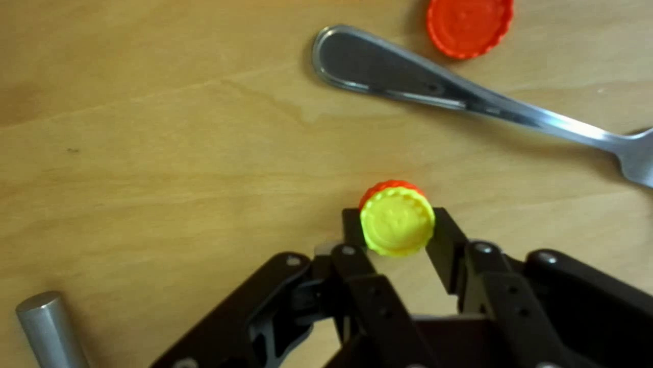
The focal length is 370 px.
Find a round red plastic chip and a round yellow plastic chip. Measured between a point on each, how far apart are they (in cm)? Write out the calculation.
Round red plastic chip: pixel (468, 23), depth: about 14.4 cm
Round yellow plastic chip: pixel (398, 217), depth: about 15.8 cm
Gap in the image plane: about 8.0 cm
Depth gap = 15.8 - 14.4 = 1.4 cm
Distance = sqrt(gap in the image plane^2 + depth gap^2) = sqrt(8.0^2 + 1.4^2) = 8.1 cm
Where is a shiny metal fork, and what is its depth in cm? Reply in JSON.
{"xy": [363, 64], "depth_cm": 15.5}
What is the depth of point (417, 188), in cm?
16.5
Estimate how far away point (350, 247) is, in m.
0.128
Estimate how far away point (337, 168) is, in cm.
17.8
